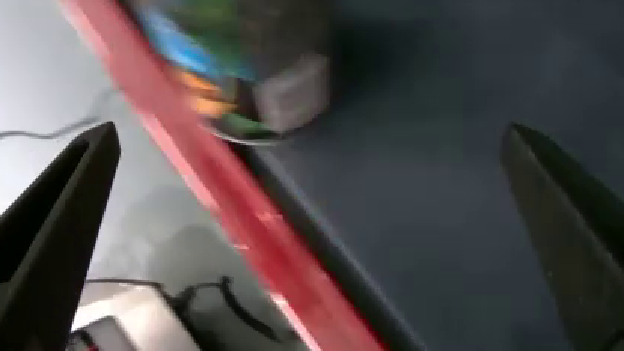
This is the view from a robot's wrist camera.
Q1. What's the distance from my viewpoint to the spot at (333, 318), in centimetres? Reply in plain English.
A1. Looking through the camera, the spot at (333, 318) is about 18.4 cm away.

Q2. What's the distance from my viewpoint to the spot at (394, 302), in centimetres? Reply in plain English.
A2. Looking through the camera, the spot at (394, 302) is about 17.4 cm away.

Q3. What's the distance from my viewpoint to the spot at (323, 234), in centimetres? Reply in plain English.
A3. Looking through the camera, the spot at (323, 234) is about 18.5 cm away.

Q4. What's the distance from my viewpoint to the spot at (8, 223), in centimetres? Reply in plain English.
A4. Looking through the camera, the spot at (8, 223) is about 8.3 cm away.

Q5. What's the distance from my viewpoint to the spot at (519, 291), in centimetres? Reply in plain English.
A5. Looking through the camera, the spot at (519, 291) is about 17.4 cm away.

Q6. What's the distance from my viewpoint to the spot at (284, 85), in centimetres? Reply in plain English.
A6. Looking through the camera, the spot at (284, 85) is about 16.9 cm away.

